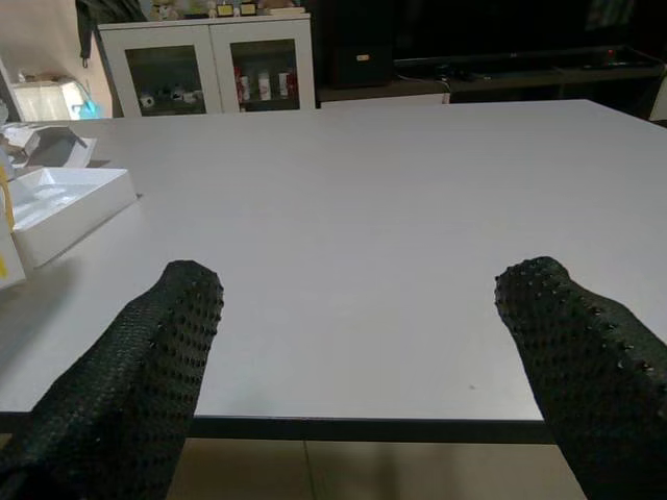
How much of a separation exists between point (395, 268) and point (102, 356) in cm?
23.2

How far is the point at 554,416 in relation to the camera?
8.1 centimetres

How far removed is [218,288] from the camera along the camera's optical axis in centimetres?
9.9

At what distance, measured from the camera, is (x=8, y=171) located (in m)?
0.382

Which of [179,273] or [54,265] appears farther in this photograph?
[54,265]

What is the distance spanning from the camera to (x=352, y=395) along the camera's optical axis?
0.192 m

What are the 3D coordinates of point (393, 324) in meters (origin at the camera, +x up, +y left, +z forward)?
(-0.045, -0.033, 0.232)

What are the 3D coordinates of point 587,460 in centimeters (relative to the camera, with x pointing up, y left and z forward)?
(-3.7, -4.3, 7.2)

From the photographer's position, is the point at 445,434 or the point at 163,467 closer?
the point at 163,467

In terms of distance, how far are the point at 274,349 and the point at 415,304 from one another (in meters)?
0.085

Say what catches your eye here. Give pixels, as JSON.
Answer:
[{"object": "white glass-door cabinet", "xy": [208, 74]}]

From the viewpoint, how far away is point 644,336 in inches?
2.63

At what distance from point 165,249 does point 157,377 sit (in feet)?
0.903

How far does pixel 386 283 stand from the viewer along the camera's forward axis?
267 millimetres

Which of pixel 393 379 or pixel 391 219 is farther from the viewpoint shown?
pixel 391 219

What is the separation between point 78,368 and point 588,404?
3.24 inches

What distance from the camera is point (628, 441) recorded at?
0.063m

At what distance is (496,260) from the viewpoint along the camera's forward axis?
0.282 m
